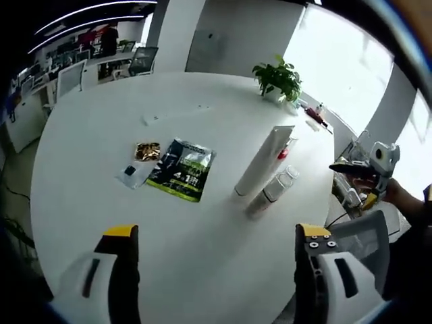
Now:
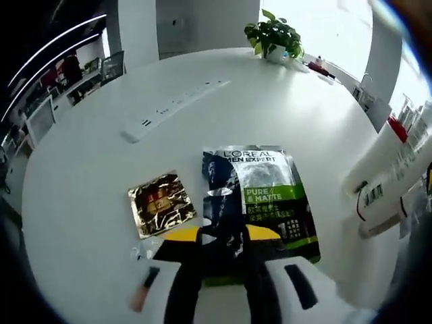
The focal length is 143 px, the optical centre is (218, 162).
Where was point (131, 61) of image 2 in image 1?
[163, 56]
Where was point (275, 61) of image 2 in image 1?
[271, 100]
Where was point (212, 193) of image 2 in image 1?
[168, 154]
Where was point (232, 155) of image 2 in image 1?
[185, 145]
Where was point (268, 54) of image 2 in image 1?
[266, 93]
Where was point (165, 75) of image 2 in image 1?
[178, 89]
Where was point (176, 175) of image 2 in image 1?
[159, 144]
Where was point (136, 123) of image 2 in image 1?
[149, 116]
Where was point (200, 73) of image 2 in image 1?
[200, 97]
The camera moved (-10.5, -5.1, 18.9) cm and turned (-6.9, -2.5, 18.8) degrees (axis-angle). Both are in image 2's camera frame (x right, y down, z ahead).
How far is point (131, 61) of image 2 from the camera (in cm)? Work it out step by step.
Match in image 1: (163, 56)
Lens distortion: too large to triangulate
Depth by eye: about 160.5 cm
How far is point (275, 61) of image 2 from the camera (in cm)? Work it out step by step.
Match in image 1: (271, 100)
Lens distortion: too large to triangulate
Depth by eye: about 63.2 cm
